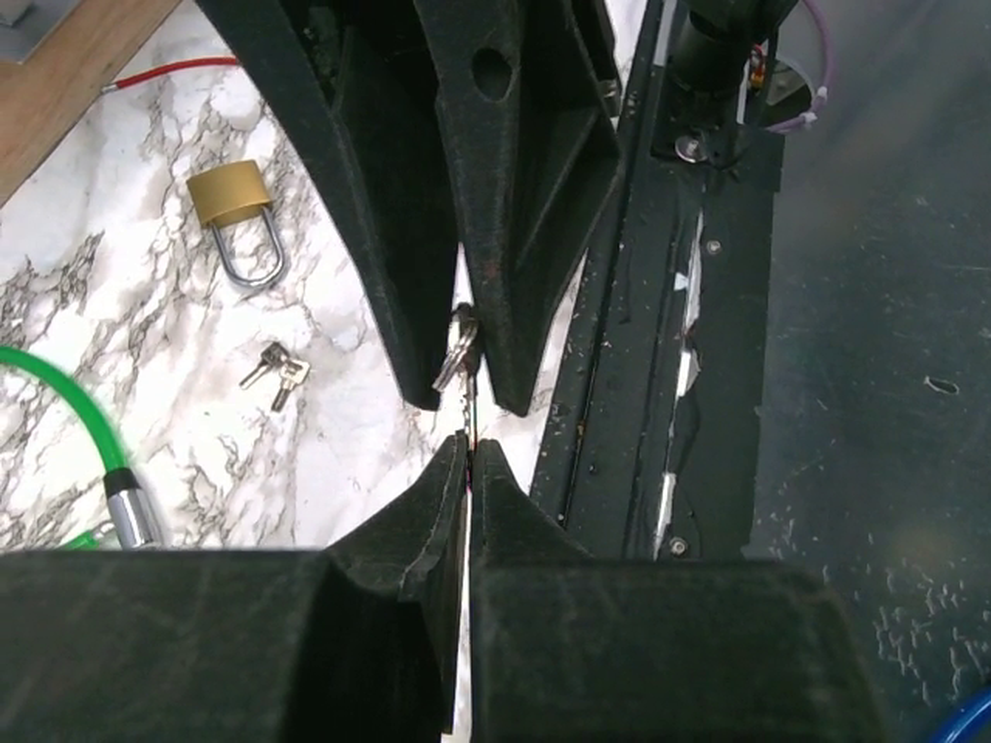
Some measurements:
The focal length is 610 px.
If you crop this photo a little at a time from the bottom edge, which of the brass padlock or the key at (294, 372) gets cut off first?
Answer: the key
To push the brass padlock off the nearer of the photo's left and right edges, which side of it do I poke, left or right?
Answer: right
